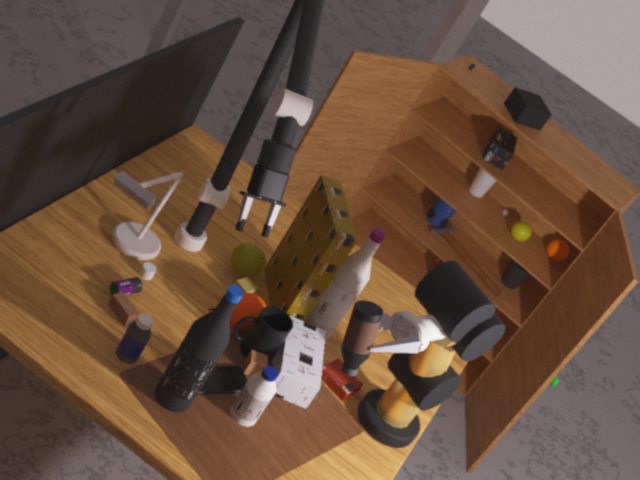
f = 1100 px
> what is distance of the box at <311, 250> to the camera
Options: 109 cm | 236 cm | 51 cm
236 cm
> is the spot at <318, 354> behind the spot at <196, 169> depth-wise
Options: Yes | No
No
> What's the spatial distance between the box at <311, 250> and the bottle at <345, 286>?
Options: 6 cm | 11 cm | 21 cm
11 cm
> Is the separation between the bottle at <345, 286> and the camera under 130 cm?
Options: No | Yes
No
